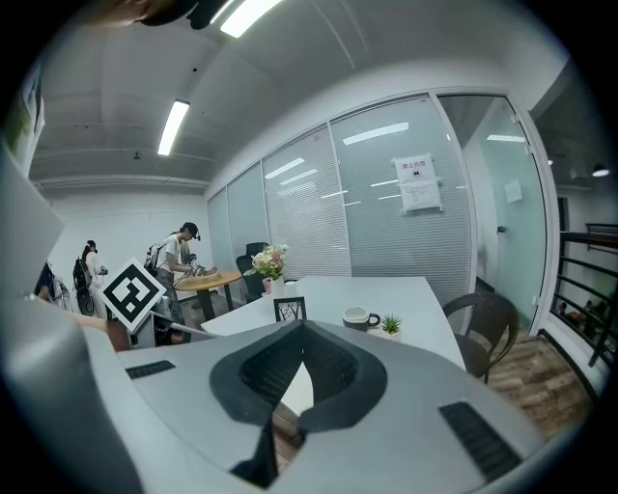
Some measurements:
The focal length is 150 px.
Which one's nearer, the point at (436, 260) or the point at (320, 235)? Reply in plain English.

The point at (436, 260) and the point at (320, 235) differ in depth, and the closer of them is the point at (436, 260).

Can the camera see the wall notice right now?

Yep.

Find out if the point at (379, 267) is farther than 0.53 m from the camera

Yep.

